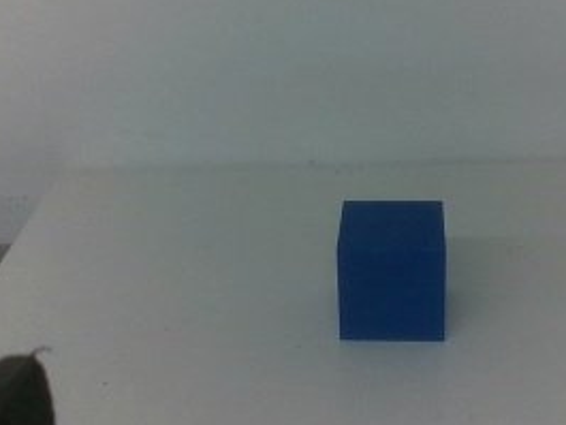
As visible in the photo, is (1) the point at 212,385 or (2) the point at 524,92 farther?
(2) the point at 524,92

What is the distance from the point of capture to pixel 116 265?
21.09 inches

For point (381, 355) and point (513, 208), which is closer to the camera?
point (381, 355)

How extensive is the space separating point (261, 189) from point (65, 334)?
17.7cm

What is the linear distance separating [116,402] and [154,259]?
0.404 ft

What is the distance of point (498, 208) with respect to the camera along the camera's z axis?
56.8 centimetres

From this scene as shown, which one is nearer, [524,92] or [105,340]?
[105,340]

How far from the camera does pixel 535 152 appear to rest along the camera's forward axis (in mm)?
620

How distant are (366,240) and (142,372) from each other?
118mm

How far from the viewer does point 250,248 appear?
54.4 cm

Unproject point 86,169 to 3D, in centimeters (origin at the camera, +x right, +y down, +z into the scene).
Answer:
(-13.1, -2.9, 65.0)

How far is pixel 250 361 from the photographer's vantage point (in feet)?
1.468

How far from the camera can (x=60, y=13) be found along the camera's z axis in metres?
0.600

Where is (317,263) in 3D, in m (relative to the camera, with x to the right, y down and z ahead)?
(0.019, 0.028, 0.525)

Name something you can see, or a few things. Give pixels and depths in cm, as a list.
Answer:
- dark-blue cube (391,270): 43.6 cm

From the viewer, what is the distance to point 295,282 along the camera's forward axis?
508 millimetres

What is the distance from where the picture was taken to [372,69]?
0.601 metres

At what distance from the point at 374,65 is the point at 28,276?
24.2cm
